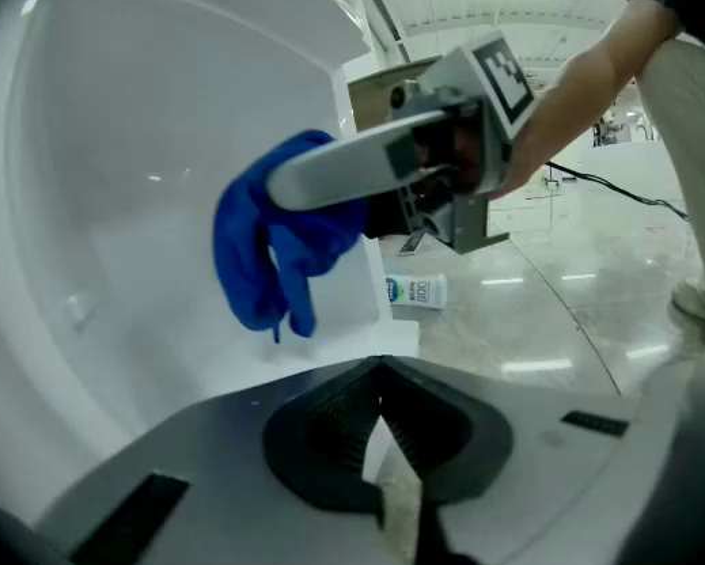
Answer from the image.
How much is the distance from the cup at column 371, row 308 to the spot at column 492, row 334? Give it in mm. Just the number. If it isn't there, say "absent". absent
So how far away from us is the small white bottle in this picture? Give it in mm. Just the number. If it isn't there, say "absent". 372
